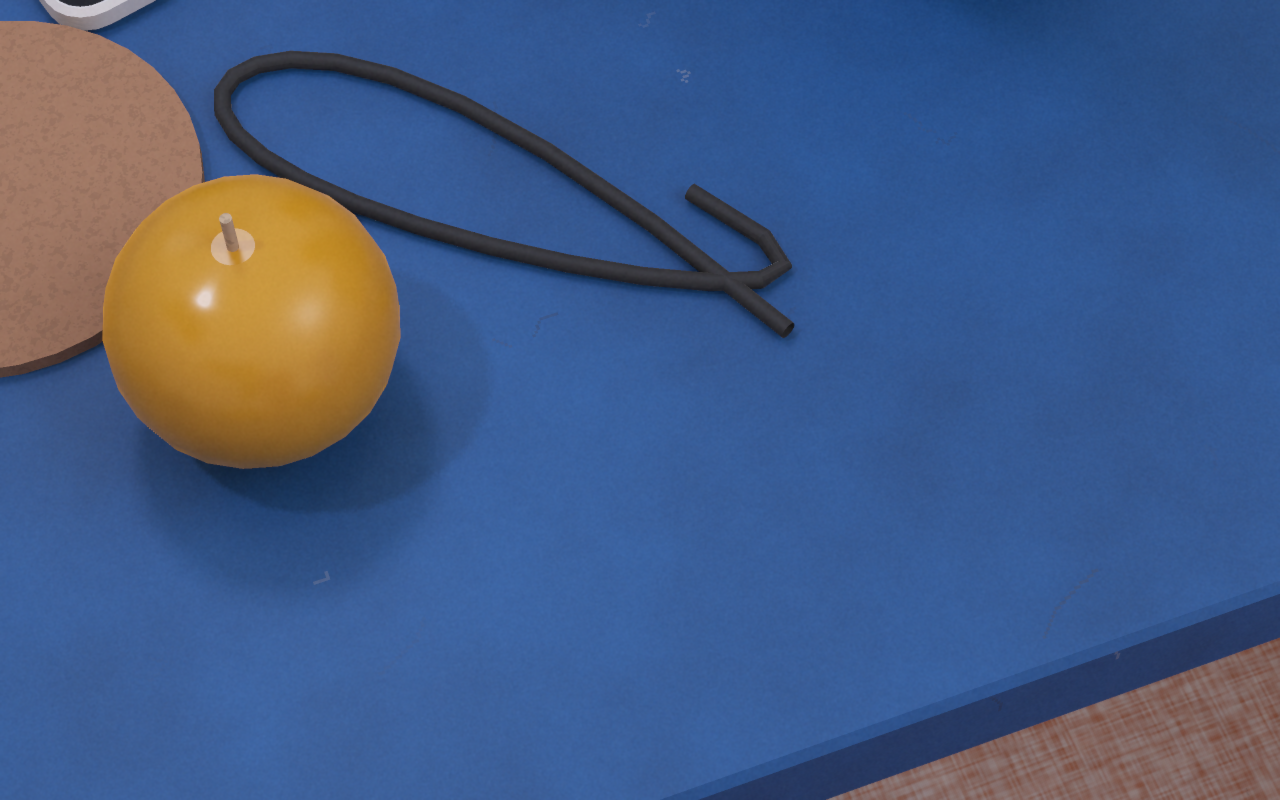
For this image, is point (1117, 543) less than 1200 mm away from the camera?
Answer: yep
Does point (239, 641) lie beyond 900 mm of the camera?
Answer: nope
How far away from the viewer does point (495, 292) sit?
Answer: about 590 mm
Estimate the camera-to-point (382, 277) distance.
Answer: about 544 mm
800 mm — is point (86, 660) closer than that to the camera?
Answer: yep
